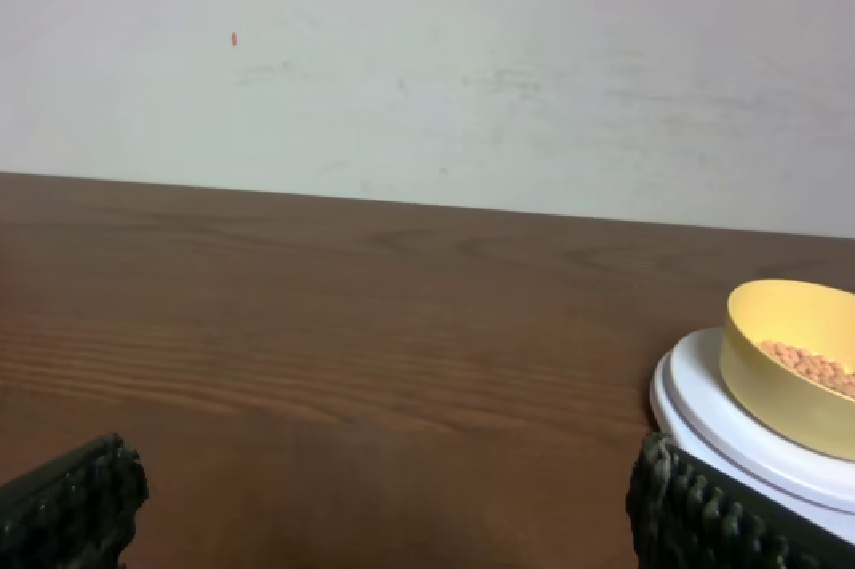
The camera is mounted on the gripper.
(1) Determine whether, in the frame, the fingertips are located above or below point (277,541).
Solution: above
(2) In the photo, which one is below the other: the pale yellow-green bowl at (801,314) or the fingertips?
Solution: the fingertips
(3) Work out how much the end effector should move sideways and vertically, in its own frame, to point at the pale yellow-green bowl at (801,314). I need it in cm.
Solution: right by 26.0 cm, then down by 8.7 cm
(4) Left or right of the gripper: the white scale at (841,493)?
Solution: right
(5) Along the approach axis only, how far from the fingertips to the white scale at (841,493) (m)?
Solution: 0.113 m
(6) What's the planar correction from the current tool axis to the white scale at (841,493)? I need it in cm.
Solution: right by 22.1 cm, then down by 13.0 cm
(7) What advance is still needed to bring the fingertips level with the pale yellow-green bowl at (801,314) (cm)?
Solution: 21.7 cm
